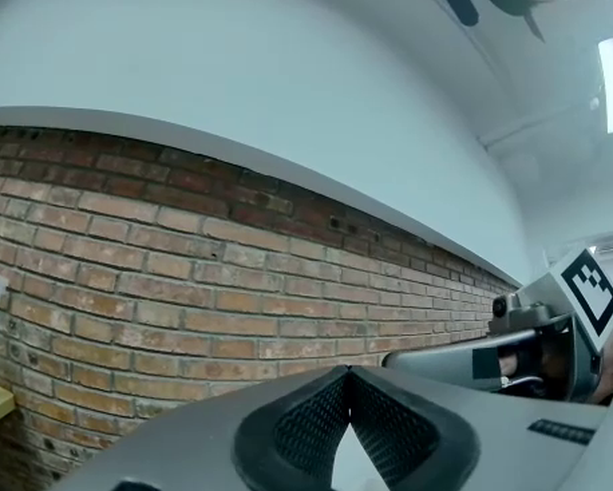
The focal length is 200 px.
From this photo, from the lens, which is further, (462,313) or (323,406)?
(462,313)

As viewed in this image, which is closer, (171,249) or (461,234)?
(171,249)

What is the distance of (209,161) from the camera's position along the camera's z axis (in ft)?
1.83

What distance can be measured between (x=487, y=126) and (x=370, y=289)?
7.766ft

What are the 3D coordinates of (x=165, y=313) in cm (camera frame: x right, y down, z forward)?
(-33.8, 15.0, 43.2)

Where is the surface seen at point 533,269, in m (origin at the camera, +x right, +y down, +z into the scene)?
(3.006, 0.247, 1.654)

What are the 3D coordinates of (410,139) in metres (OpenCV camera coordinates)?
(0.438, -0.487, 0.778)

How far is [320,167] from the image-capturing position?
0.53 m

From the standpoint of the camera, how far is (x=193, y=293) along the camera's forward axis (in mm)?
469

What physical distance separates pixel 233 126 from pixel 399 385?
56.4 centimetres

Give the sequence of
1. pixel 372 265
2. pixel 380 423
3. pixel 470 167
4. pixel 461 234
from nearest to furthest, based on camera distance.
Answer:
pixel 380 423
pixel 372 265
pixel 461 234
pixel 470 167

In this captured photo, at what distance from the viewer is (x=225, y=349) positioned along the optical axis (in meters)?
0.46

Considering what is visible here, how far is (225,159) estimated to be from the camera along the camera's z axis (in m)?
0.53

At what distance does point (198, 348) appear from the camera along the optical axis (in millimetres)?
439

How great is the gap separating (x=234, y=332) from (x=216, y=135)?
46.6 cm

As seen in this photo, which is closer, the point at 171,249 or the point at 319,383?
the point at 319,383

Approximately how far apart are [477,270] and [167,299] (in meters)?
1.66

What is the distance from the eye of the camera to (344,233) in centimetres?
68.8

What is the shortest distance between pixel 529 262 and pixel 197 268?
11.198ft

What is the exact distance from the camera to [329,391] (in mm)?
80

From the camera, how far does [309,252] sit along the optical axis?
619 mm

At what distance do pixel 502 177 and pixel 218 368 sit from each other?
299.3 cm

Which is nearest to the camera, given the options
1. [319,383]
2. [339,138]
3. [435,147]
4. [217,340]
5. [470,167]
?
[319,383]
